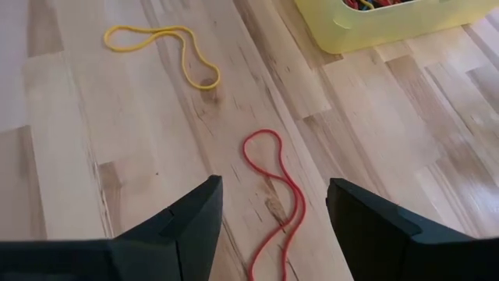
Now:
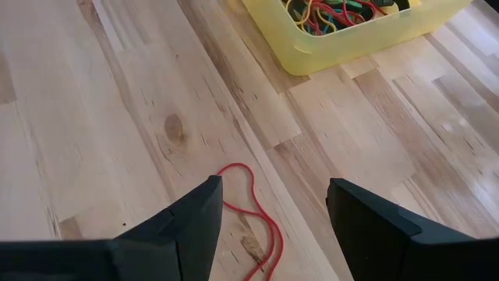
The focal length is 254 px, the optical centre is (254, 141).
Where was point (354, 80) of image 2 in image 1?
[386, 63]
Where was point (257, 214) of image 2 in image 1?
[283, 179]
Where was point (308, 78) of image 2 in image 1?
[341, 57]
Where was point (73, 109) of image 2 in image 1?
[114, 64]
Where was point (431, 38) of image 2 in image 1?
[469, 30]
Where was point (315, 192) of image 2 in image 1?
[339, 165]
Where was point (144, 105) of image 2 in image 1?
[181, 67]
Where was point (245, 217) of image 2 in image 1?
[271, 180]
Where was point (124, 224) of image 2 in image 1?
[157, 173]
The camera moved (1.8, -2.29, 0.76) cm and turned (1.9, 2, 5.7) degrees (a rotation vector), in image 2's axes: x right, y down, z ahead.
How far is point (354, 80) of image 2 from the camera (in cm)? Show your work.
Same point in image 1: (386, 63)
Lens distortion: small
Without the rotation = (386, 63) rotated by (-1.9, -2, -5.7) degrees = (366, 61)
Parallax in y = 61 - 80 = -19 px
Pixels from centre = 61 - 141 = -80 px
Depth = (focal length * move down - pixels from centre * move ahead) / parallax = (254 * (-2.29) - (-80) * 0.76) / (-19) = (-581.66 - (-60.8)) / (-19) = -520.86 / (-19) = 27.4 cm
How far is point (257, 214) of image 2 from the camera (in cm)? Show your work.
Same point in image 1: (283, 179)
Lens distortion: small
Without the rotation = (283, 179) rotated by (-1.9, -2, -5.7) degrees = (278, 185)
Parallax in y = 185 - 214 = -29 px
Pixels from centre = 185 - 141 = 44 px
Depth = (focal length * move down - pixels from centre * move ahead) / parallax = (254 * (-2.29) - 44 * 0.76) / (-29) = (-581.66 - 33.44) / (-29) = -615.1 / (-29) = 21.2 cm
